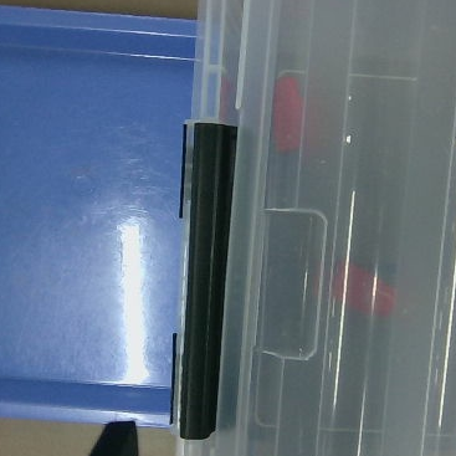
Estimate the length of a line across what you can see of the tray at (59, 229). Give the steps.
Actual size: about 33.4 cm
Opposite edges: (31, 418), (55, 10)
Apparent size = sqrt((55 - 31)^2 + (418 - 10)^2) = 409 px
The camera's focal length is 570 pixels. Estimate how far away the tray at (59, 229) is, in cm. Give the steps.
Depth = focal length * actual size / apparent size = 570 * 33.4 / 409 = 46.5 cm
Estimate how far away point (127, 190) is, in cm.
48.9
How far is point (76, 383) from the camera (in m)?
0.499
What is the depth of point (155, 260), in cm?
49.4
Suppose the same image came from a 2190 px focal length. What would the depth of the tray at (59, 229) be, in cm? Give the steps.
Depth = focal length * actual size / apparent size = 2190 * 33.4 / 409 = 178.8 cm
